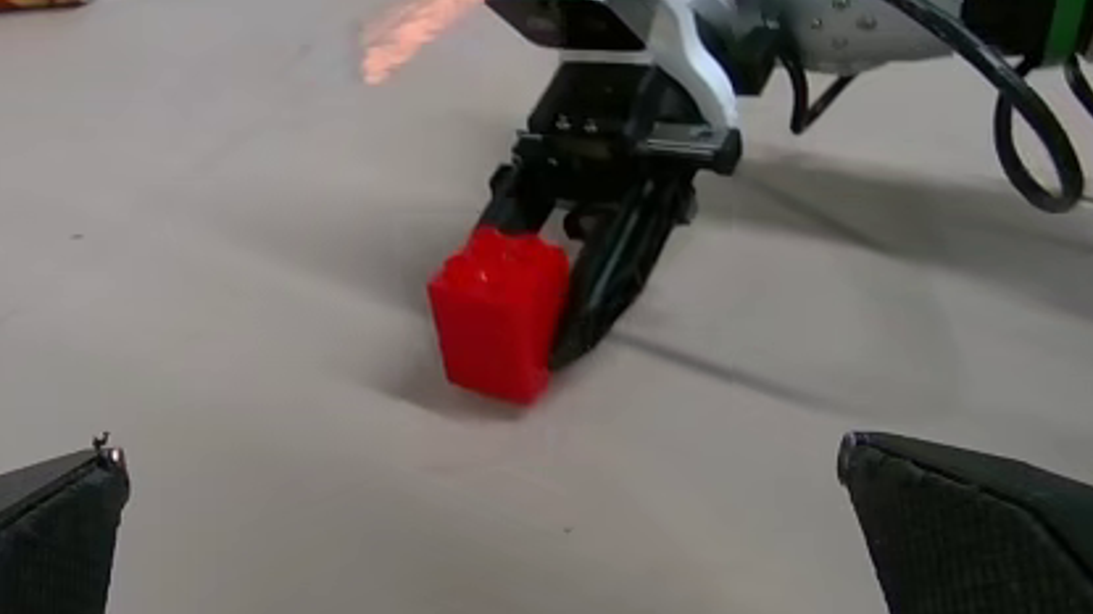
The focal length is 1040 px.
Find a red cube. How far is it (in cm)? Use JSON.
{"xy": [496, 314], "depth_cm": 29.3}
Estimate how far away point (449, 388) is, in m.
0.325
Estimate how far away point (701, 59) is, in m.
0.333
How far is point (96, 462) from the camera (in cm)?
9.7
